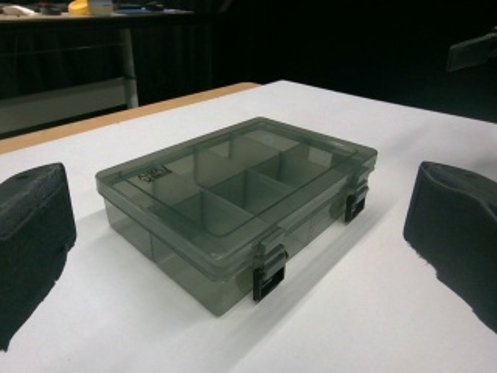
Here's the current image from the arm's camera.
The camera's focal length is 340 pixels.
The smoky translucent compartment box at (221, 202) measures 19.6 cm across.
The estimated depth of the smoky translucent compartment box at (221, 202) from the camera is 23.0 cm.
